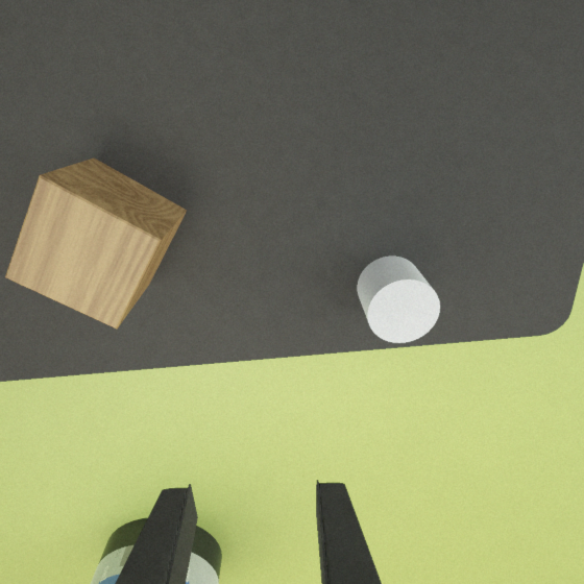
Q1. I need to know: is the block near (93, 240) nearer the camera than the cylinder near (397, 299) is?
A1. Yes

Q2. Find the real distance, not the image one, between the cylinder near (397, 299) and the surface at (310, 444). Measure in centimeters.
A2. The distance is about 10.1 centimeters.

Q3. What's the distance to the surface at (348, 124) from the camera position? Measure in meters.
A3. The surface at (348, 124) sits about 0.135 meters away.

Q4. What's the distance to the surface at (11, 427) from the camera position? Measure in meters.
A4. The camera is 0.193 meters from the surface at (11, 427).

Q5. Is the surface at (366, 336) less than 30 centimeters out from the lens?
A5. Yes

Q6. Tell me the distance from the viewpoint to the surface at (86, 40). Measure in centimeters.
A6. About 12.3 centimeters from the camera.

